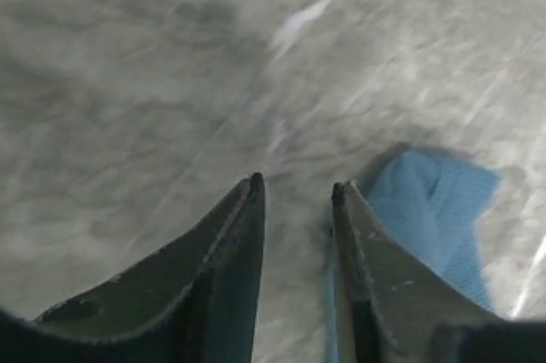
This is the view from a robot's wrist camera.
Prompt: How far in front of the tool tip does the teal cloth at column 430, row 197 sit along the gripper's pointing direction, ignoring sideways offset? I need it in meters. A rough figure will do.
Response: 0.03 meters

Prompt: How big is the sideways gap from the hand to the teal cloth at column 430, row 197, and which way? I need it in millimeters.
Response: 39 millimeters right

